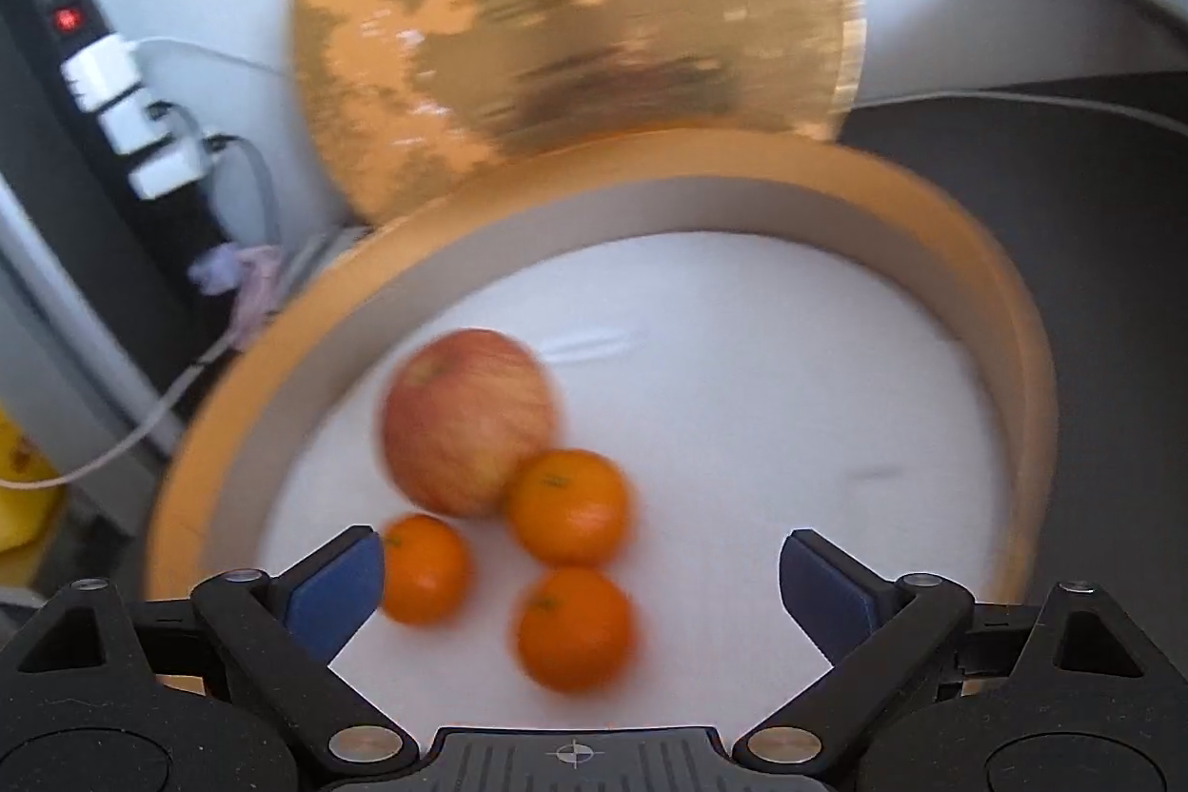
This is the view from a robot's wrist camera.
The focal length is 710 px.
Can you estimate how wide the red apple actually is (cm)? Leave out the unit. 7.8
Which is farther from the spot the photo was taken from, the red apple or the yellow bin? yellow bin
